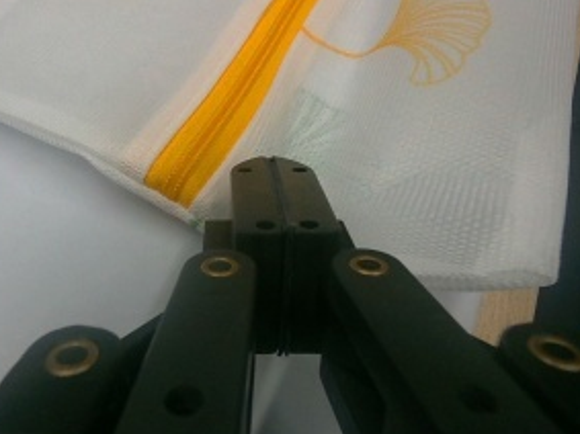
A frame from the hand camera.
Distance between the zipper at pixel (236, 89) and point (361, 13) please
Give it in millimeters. 54 mm.
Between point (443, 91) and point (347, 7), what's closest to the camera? Point (443, 91).
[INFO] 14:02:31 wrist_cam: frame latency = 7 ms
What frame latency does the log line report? 7 ms
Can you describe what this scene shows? A black gripper reaches in from the bottom of the view toward a white mesh bag with a yellow zipper band and a yellow leaf-like print. The bag lies on a pale surface, with a bit of light brown and a dark area at the right.
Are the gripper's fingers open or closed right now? The gripper is closed, with its two fingertips pressed together.
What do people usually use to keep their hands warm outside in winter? Gloves or mittens
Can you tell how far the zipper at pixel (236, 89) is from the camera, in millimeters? 131 mm.
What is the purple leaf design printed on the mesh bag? The leaf design is yellow-orange, not purple, and it looks like a fan-shaped leaf on a stem.
